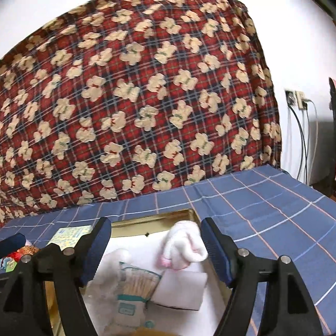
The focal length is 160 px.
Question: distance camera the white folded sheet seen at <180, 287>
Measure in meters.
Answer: 0.149 m

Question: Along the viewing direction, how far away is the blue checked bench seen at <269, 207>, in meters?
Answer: 0.307 m

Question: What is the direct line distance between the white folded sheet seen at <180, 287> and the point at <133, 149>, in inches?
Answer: 15.3 in

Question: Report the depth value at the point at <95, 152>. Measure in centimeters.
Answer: 43.7 cm

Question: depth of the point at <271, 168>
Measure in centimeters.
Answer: 49.0 cm

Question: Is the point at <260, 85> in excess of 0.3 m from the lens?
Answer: Yes

